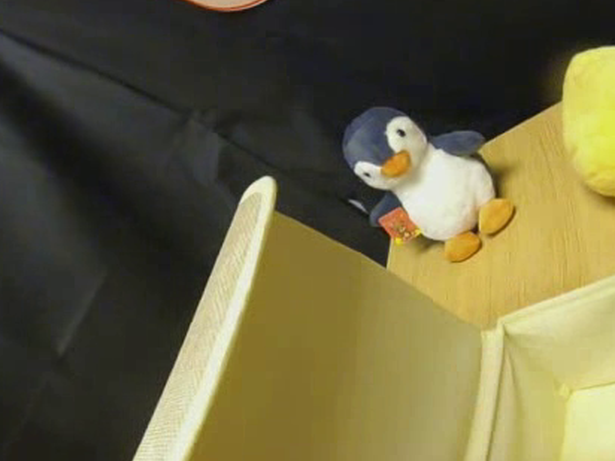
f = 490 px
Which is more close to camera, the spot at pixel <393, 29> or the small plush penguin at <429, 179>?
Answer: small plush penguin at <429, 179>
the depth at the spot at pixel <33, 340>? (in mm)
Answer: 720
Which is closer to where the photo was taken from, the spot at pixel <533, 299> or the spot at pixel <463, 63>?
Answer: spot at pixel <533, 299>
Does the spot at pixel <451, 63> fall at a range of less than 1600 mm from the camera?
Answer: yes
